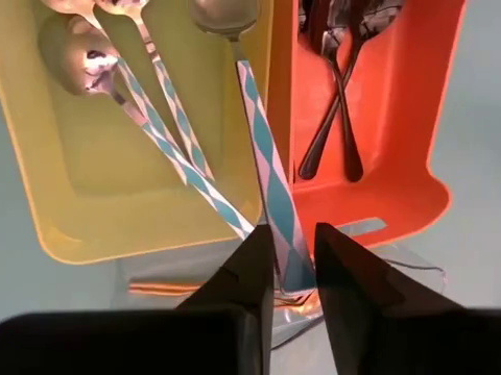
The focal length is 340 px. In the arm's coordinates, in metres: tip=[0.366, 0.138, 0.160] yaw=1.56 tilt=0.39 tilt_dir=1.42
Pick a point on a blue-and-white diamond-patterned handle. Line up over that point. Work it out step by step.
Blue-and-white diamond-patterned handle: pixel (294, 264)
Spot straight below the gripper: (286, 244)
Error right in the image ≈ -0.003 m
Error up in the image ≈ 0.001 m
Image right, in the arm's axes = (cos(yaw), sin(yaw)) = (cos(1.56), sin(1.56)) = (0.011, 1.000)
Image up, in the arm's axes = (-sin(yaw), cos(yaw)) = (-1.000, 0.011)
Move = error right × image right + error up × image up = -0.003 × (0.011, 1.000) + 0.001 × (-1.000, 0.011) = (-0.001, -0.003) m
Target = tip + move = (0.366, 0.138) + (-0.001, -0.003) = (0.365, 0.135) m
Distance to move = √((-0.001)² + (-0.003)²) = 0.003 m
Already lined up (within 0.02 m)? 0.003 < 0.02, so yes
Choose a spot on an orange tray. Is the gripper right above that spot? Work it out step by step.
Orange tray: pixel (397, 88)
Spot straight below the gripper: (286, 244)
Error right in the image ≈ 0.179 m
Error up in the image ≈ 0.024 m
Image right, in the arm's axes = (cos(yaw), sin(yaw)) = (cos(1.56), sin(1.56)) = (0.011, 1.000)
Image up, in the arm's axes = (-sin(yaw), cos(yaw)) = (-1.000, 0.011)
Move = error right × image right + error up × image up = 0.179 × (0.011, 1.000) + 0.024 × (-1.000, 0.011) = (-0.022, 0.179) m
Target = tip + move = (0.366, 0.138) + (-0.022, 0.179) = (0.344, 0.317) m
Distance to move = √((-0.022)² + 0.179²) = 0.180 m
Lined up (within 0.02 m)? 0.180 ≥ 0.02, so no
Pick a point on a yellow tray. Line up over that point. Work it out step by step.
Yellow tray: pixel (116, 208)
Spot straight below the gripper: (286, 244)
Error right in the image ≈ -0.054 m
Error up in the image ≈ -0.047 m, after correcting for the viewing angle (in raw pixels, the point is above the landing spot)
Image right, in the arm's axes = (cos(yaw), sin(yaw)) = (cos(1.56), sin(1.56)) = (0.011, 1.000)
Image up, in the arm's axes = (-sin(yaw), cos(yaw)) = (-1.000, 0.011)
Move = error right × image right + error up × image up = -0.054 × (0.011, 1.000) + (-0.047) × (-1.000, 0.011) = (0.046, -0.055) m
Target = tip + move = (0.366, 0.138) + (0.046, -0.055) = (0.412, 0.083) m
Distance to move = √(0.046² + (-0.055)²) = 0.072 m
Already lined up (within 0.02 m)? 0.072 ≥ 0.02, so no
